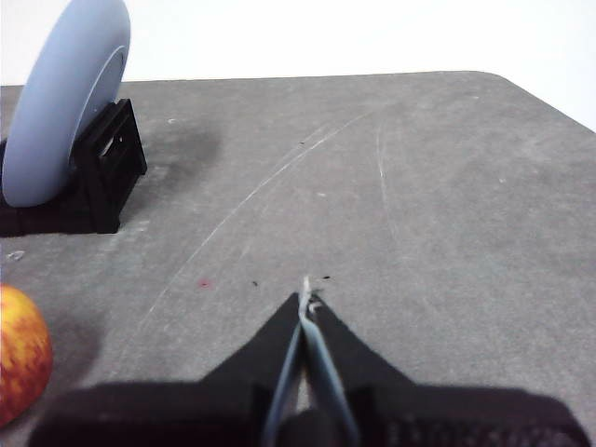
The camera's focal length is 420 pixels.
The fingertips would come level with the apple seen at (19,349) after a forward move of 5 cm.
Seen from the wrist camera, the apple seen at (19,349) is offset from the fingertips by 14 cm to the left.
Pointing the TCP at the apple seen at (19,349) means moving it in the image down.
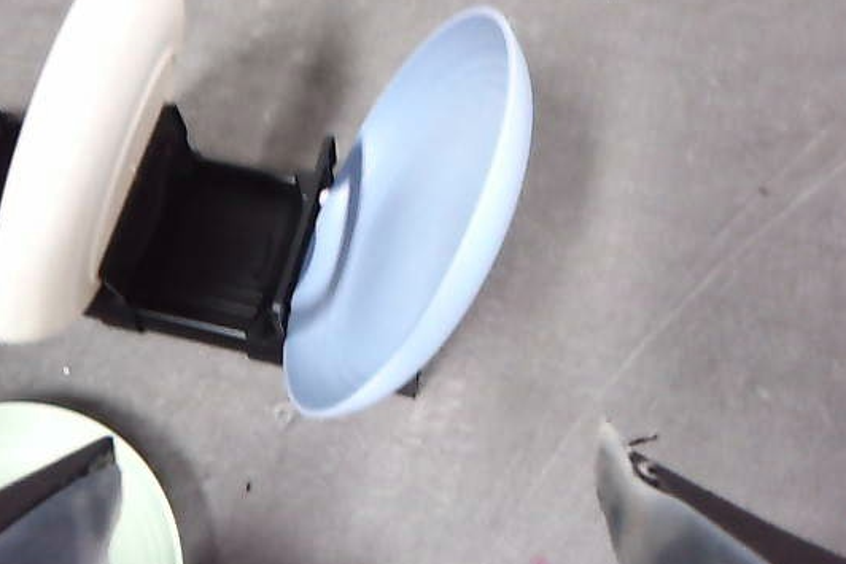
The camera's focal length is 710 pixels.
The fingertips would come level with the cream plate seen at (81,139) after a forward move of 16 cm.
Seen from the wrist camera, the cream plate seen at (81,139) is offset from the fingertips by 10 cm to the left.
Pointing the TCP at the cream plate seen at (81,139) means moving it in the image up.
